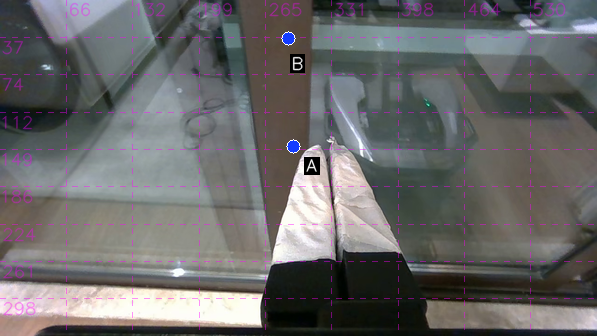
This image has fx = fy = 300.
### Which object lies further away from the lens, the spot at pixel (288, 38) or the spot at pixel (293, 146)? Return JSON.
{"estimate": "spot at pixel (293, 146)"}

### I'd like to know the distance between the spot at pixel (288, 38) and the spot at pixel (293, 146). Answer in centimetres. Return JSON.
{"estimate_cm": 16.1}

